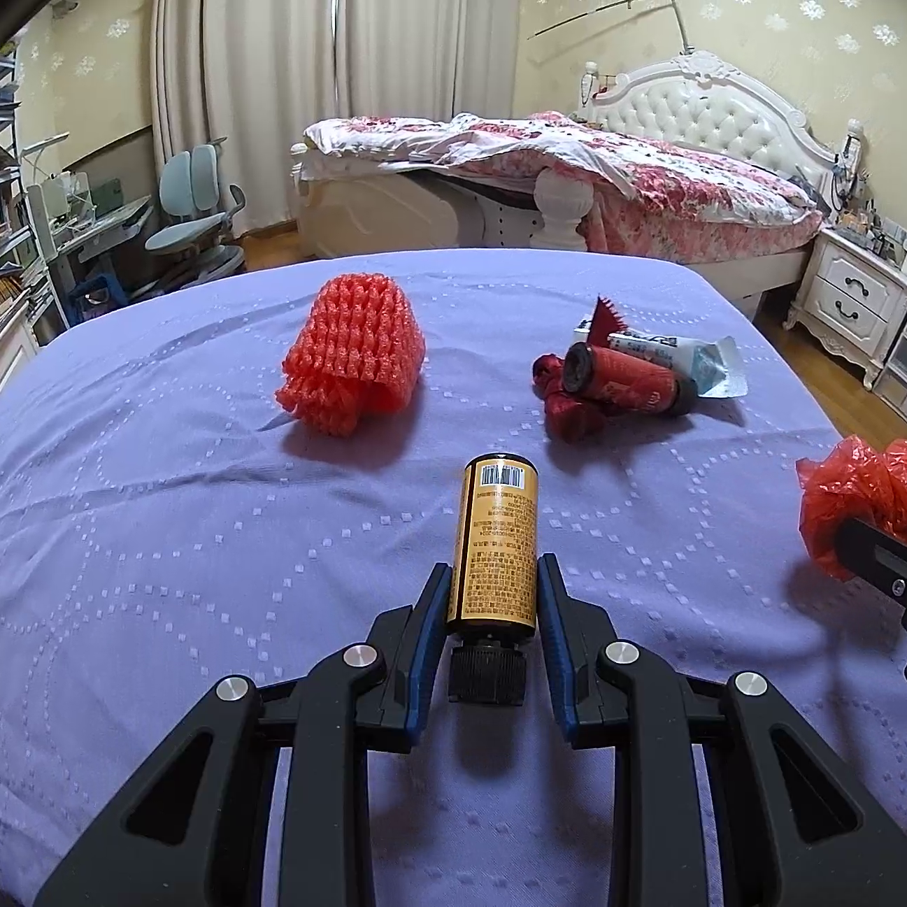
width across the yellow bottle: 2 centimetres.
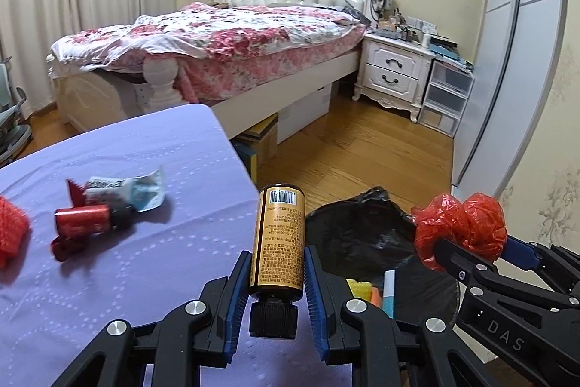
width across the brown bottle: 2 centimetres.
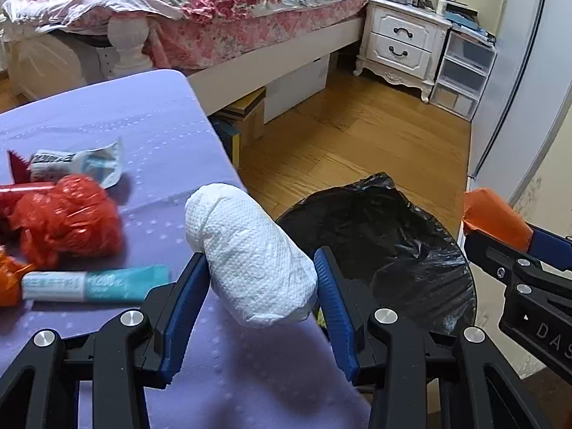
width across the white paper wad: 3 centimetres.
